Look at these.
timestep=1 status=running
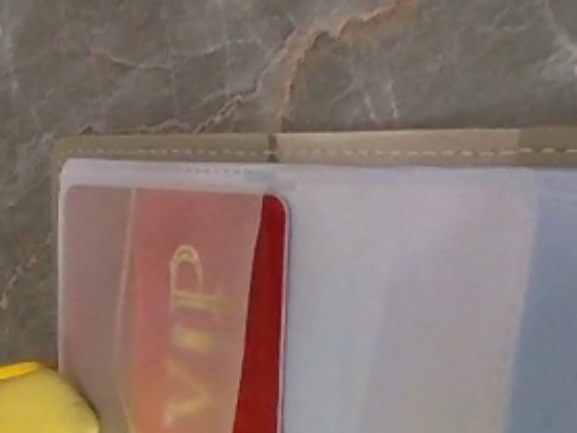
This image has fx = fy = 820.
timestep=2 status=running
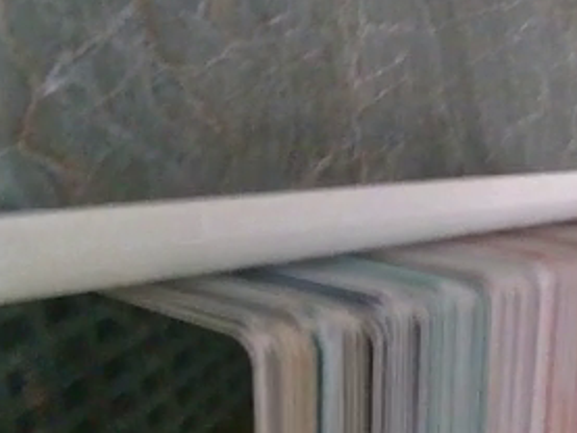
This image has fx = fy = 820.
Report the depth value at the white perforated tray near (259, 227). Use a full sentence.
The scene depth at the white perforated tray near (259, 227) is 3.8 inches.
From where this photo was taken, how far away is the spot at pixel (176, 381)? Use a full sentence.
Looking through the camera, the spot at pixel (176, 381) is about 3.4 inches away.
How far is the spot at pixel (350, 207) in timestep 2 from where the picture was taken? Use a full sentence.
Looking through the camera, the spot at pixel (350, 207) in timestep 2 is about 4.1 inches away.
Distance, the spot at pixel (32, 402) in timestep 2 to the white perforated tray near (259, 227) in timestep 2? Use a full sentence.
The Euclidean distance from the spot at pixel (32, 402) in timestep 2 to the white perforated tray near (259, 227) in timestep 2 measures 1.6 inches.
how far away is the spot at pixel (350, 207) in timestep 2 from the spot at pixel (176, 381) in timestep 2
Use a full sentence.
The spot at pixel (176, 381) in timestep 2 and the spot at pixel (350, 207) in timestep 2 sit about 1.2 inches from each other.
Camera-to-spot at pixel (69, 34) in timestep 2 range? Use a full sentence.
The spot at pixel (69, 34) in timestep 2 is at a depth of 4.8 inches.
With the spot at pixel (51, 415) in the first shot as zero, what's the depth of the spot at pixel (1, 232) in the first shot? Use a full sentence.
The camera's distance to the spot at pixel (1, 232) in the first shot is greater than its distance to the spot at pixel (51, 415) in the first shot by 1.8 inches.
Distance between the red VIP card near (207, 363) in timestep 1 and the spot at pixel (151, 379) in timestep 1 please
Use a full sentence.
The vector from the red VIP card near (207, 363) in timestep 1 to the spot at pixel (151, 379) in timestep 1 has a length of 0.6 inches.
